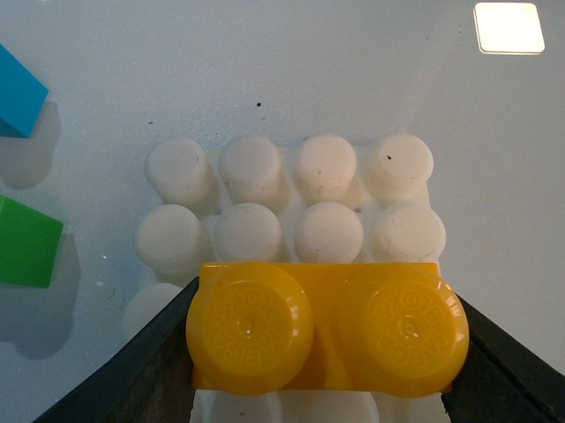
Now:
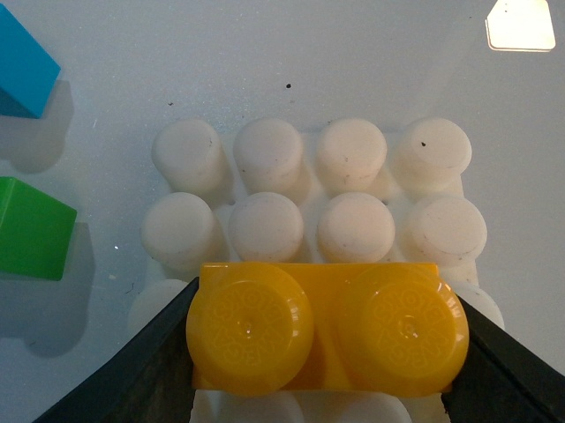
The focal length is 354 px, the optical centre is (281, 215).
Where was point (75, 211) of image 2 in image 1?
[61, 224]
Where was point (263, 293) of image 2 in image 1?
moved
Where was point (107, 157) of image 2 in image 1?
[92, 172]
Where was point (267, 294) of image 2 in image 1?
moved
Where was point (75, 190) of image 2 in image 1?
[62, 204]
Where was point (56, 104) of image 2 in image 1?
[45, 124]
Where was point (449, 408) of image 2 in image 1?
on the gripper
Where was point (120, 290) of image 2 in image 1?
[104, 296]
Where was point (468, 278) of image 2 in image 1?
hidden
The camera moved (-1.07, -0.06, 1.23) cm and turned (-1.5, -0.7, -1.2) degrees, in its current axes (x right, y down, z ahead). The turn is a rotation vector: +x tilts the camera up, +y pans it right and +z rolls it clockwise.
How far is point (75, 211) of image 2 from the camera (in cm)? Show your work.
Same point in image 1: (61, 224)
Lens distortion: small
Without the rotation = (61, 224) rotated by (1.5, 0.7, 1.2) degrees = (67, 210)
Shift in x = 67 − 75 = -8 px, too small to triangulate
Estimated depth ≈ 15.1 cm
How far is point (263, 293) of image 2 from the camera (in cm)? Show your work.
Same point in image 1: it moved, so can't triangulate
Estimated depth ≈ 7.4 cm
